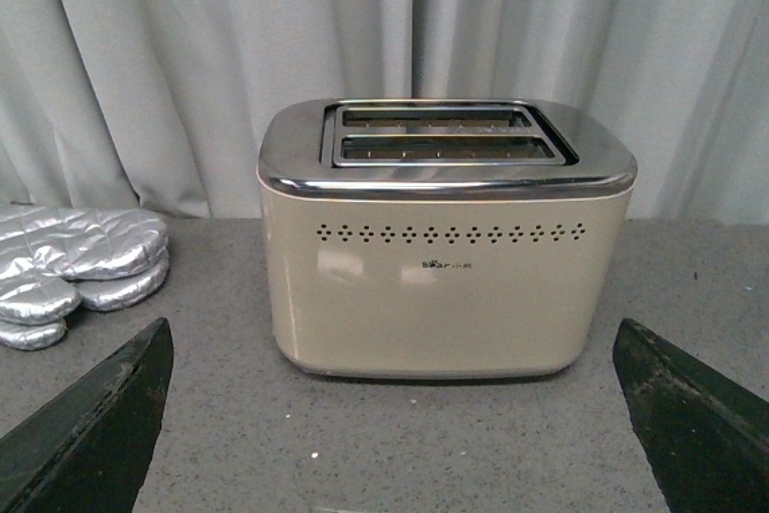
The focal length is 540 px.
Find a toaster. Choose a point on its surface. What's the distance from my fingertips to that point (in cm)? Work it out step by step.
Where the fingertips would meet: at (380, 332), depth ≈ 10.0 cm
Toaster: at (441, 233), depth ≈ 33.7 cm
Forward = object depth − fingertip depth = 33.7 − 10.0 = 23.7 cm
Right of the fingertips ≈ 5.6 cm
Down from the fingertips ≈ -0.9 cm
Straight-line distance = √(forward² + right² + down²) = √(23.7² + 5.6² + (-0.9)²) = 24.4 cm
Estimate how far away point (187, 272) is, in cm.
55.2
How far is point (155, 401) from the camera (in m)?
0.09
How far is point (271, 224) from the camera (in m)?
0.35
